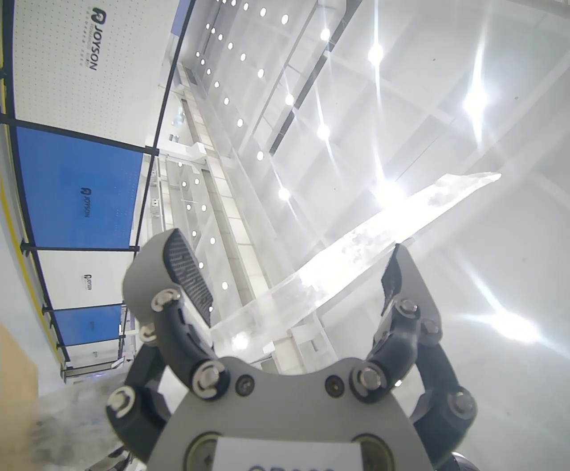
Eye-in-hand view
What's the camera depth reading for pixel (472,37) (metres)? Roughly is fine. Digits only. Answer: 2.7
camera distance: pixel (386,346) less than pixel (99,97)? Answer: yep
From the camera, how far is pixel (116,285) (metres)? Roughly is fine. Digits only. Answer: 2.9
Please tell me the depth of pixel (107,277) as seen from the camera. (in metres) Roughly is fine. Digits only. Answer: 2.8
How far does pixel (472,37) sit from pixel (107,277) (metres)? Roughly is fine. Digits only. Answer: 6.2
